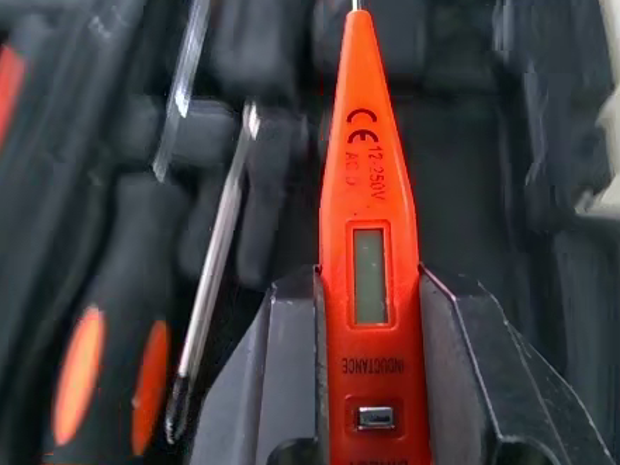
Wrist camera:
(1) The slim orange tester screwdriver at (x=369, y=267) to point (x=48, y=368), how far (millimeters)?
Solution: 90 millimeters.
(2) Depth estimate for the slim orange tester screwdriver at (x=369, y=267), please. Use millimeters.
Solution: 92 millimeters.
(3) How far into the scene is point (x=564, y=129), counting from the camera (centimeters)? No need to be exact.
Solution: 14 centimeters.
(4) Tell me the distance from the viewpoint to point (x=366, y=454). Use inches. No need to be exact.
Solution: 3 inches.
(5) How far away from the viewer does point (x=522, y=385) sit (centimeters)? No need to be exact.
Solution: 6 centimeters.
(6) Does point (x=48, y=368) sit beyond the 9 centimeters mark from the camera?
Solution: Yep.
